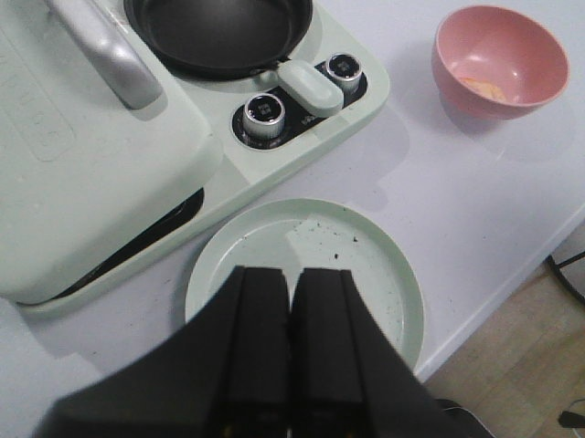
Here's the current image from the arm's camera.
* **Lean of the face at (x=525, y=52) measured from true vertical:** 34 degrees
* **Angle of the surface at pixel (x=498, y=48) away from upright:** 45 degrees
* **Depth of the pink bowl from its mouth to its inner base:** 0.047 m
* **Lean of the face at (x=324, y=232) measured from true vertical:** 88 degrees
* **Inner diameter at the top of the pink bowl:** 0.128 m
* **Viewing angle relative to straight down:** 26 degrees
